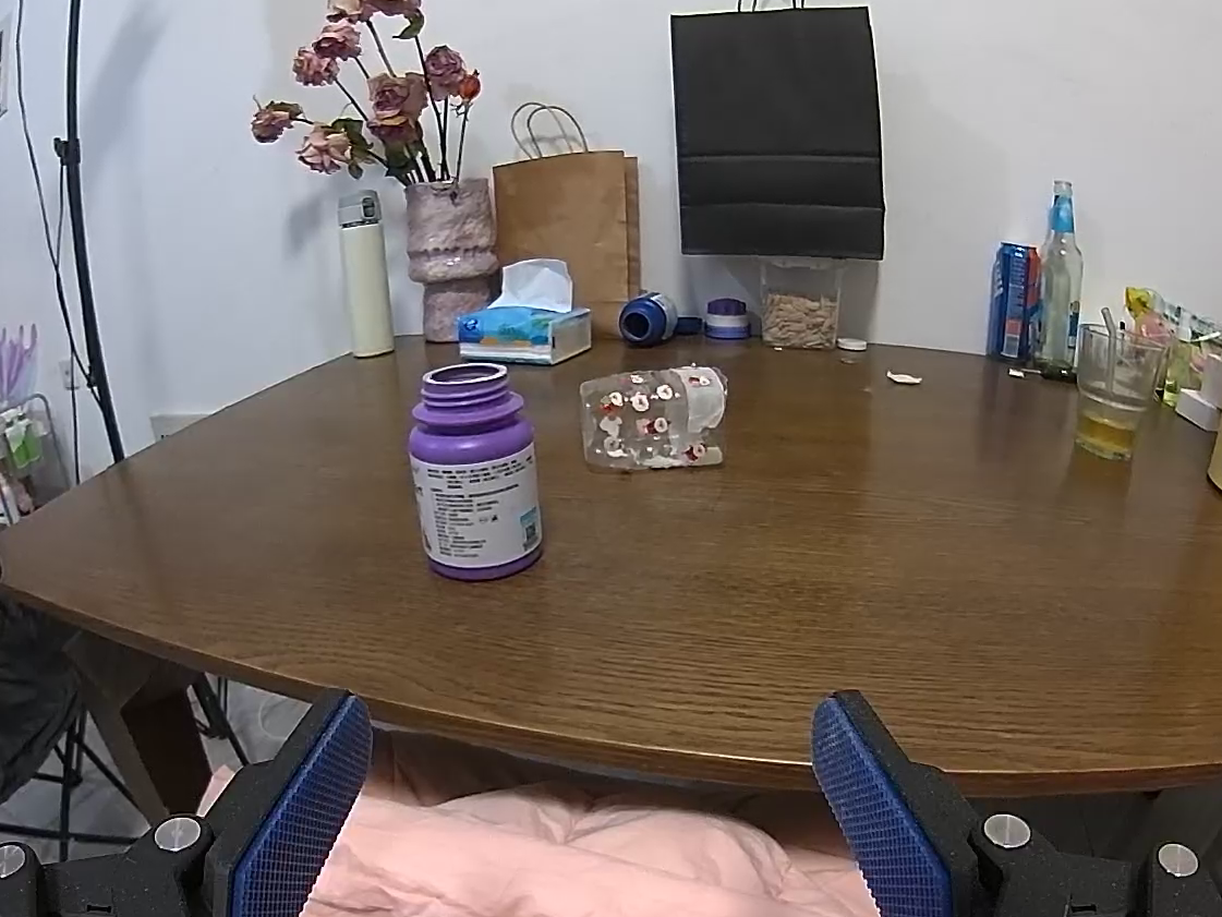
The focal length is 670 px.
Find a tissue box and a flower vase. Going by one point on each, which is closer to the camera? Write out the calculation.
Tissue box: at (507, 330), depth ≈ 75.7 cm
Flower vase: at (452, 256), depth ≈ 87.4 cm
Depths: 75.7 < 87.4
Closer: tissue box
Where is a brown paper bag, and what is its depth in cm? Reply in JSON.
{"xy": [561, 202], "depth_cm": 85.4}
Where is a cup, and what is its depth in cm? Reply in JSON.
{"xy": [1120, 364], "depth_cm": 42.7}
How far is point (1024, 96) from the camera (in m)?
0.638
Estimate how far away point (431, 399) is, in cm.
30.8
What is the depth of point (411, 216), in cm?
86.4
